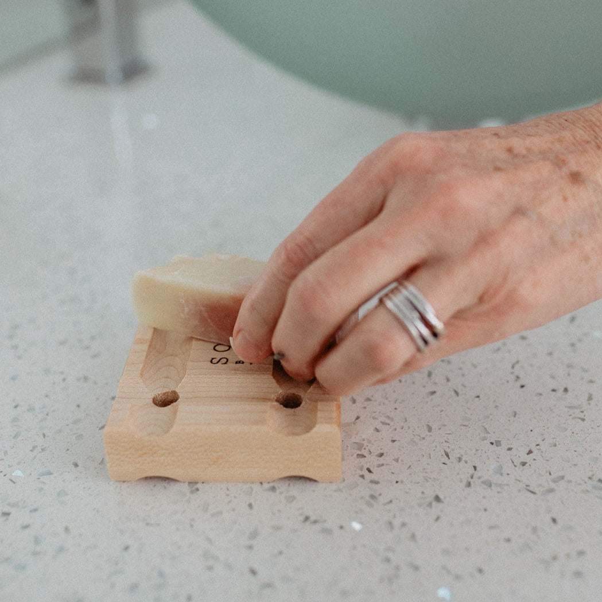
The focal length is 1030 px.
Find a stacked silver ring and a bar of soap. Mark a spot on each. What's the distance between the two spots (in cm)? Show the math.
Stacked silver ring: at (414, 314), depth ~ 32.6 cm
Bar of soap: at (194, 294), depth ~ 38.7 cm
Gap in the image plane ~ 7.6 cm
Depth gap = 38.7 - 32.6 = 6.1 cm
Straight-line distance = sqrt(gap in the image plane**2 + depth gap**2) = sqrt(7.6**2 + 6.1**2) = 9.7 cm
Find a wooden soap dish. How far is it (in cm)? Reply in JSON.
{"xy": [216, 417], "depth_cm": 35.4}
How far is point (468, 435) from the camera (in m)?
0.382
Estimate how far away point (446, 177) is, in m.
0.334
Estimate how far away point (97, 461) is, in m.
0.373
